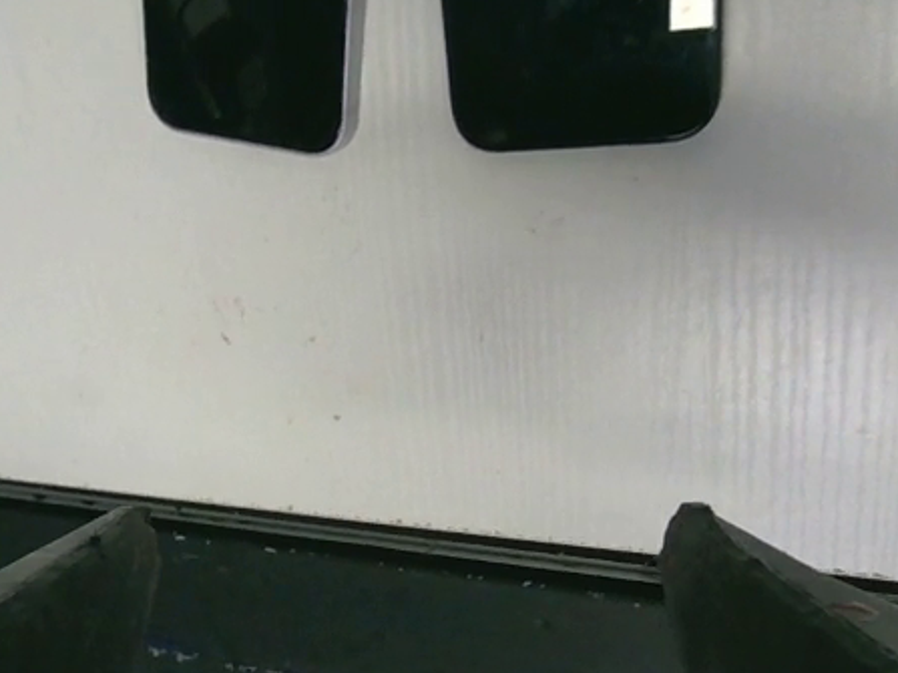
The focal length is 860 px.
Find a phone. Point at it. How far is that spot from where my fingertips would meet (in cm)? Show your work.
Where the fingertips would meet: at (397, 510), depth ≈ 14.9 cm
Phone: at (581, 7), depth ≈ 21.7 cm
Ahead = object depth − fingertip depth = 21.7 − 14.9 = 6.8 cm
Right of the fingertips ≈ 4.6 cm
Down from the fingertips ≈ -11.9 cm
Straight-line distance = √(ahead² + right² + down²) = √(6.8² + 4.6² + (-11.9)²) = 14.5 cm
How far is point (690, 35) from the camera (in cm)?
20.9
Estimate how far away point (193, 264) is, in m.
0.303
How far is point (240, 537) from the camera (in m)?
0.349
